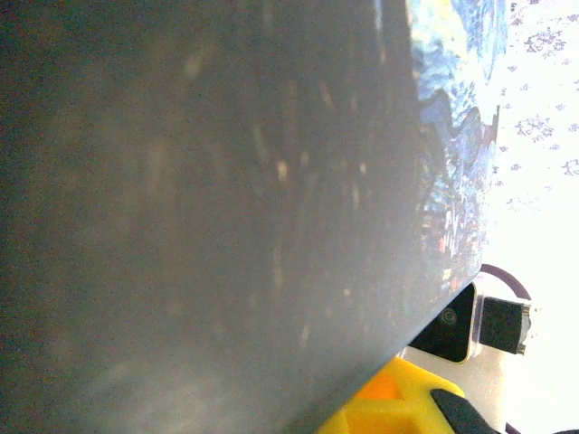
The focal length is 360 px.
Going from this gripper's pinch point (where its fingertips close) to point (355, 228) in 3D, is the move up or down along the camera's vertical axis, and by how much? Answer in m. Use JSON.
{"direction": "up", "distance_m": 0.033}

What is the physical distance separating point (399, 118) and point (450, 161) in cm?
2.9

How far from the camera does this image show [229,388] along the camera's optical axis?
0.044 metres

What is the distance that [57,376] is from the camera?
0.031m

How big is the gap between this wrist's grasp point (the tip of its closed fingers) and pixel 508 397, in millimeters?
135

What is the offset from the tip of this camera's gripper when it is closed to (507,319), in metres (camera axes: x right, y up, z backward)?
(0.099, -0.013, -0.073)

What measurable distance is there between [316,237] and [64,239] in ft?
0.104

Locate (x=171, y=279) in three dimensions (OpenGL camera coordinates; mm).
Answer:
(-13, -7, -38)

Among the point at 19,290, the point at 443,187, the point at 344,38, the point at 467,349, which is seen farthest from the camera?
the point at 467,349

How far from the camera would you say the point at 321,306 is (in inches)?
2.18

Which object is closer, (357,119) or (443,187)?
(357,119)

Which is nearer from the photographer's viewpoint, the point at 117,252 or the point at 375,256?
the point at 117,252

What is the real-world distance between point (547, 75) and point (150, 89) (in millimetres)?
1460

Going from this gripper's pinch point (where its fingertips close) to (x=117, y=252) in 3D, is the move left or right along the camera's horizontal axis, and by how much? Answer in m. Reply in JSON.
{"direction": "left", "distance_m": 0.019}

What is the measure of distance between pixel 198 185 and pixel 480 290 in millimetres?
165

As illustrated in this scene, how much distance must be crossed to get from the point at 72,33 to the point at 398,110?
0.051 metres

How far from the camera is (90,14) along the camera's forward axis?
33 millimetres

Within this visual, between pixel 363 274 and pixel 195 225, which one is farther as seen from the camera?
pixel 363 274

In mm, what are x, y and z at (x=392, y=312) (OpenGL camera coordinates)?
(20, -20, -73)

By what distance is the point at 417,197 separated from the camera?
0.249 ft

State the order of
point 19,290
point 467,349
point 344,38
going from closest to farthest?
point 19,290
point 344,38
point 467,349

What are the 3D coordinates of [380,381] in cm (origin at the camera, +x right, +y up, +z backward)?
(1.6, -3.1, -6.7)

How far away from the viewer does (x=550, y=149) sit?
1.205 metres

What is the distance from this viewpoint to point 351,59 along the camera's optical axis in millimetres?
53

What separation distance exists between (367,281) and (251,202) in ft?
0.101

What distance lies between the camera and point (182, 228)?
0.127 feet

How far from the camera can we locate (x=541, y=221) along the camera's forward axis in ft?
3.985
